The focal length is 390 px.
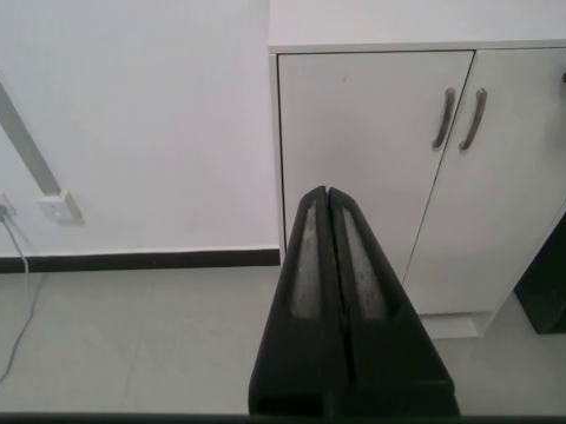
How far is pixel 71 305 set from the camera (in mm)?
1090

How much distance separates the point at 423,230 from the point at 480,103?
0.833 ft

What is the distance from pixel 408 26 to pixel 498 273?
552 millimetres

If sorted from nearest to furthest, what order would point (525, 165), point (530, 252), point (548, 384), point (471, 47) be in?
point (471, 47) < point (525, 165) < point (530, 252) < point (548, 384)

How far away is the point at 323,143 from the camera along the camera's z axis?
0.54 meters

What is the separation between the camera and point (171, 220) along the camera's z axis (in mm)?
1040

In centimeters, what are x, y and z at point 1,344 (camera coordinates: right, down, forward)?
(-73.5, 34.7, 102.2)

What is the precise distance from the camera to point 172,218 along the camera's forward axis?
103.3cm

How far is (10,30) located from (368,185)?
0.69 metres

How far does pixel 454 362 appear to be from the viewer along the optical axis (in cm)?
94.9

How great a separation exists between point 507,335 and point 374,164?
2.431 ft

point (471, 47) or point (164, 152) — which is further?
point (164, 152)

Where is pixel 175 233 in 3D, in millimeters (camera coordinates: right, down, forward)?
(-296, 60, 1073)

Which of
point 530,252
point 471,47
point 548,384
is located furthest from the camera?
point 548,384

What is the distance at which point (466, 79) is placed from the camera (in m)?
0.49

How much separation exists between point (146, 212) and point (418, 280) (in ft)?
2.26

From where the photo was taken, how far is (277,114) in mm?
501

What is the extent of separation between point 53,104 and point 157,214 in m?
0.35

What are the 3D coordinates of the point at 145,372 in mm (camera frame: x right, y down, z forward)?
(-338, 396, 954)

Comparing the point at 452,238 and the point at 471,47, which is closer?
the point at 471,47

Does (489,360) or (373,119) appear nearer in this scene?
(373,119)

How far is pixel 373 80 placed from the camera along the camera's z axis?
0.48 meters

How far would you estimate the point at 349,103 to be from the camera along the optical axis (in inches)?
19.78
